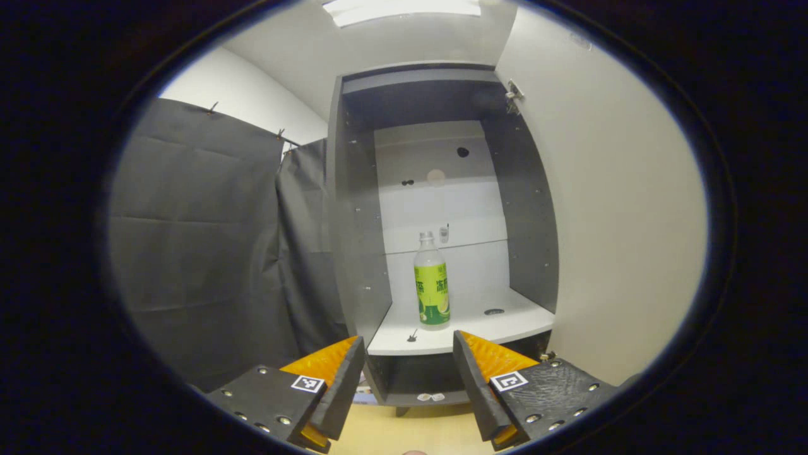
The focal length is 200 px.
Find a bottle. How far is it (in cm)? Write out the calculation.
Location: (430, 263)
Endpoints: (415, 281), (446, 279)
Apparent span = √((446 − 415)² + (281 − 279)²) = 31 px
Actual span ≈ 6.2 cm
Depth = focal length × actual span / apparent span = 200 × 6.2 / 31 = 40.0 cm
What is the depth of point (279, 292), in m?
0.887
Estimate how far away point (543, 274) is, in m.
0.359
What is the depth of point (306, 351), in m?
0.873
